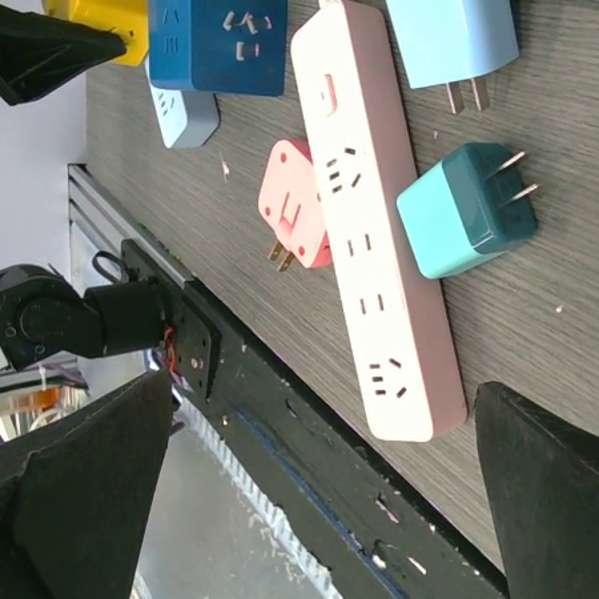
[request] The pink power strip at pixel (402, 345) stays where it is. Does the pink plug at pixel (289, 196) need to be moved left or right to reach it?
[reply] right
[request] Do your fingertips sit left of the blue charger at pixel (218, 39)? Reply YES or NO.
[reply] NO.
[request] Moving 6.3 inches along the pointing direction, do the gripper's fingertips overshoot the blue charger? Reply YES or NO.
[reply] NO.
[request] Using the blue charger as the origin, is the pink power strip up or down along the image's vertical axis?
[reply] down
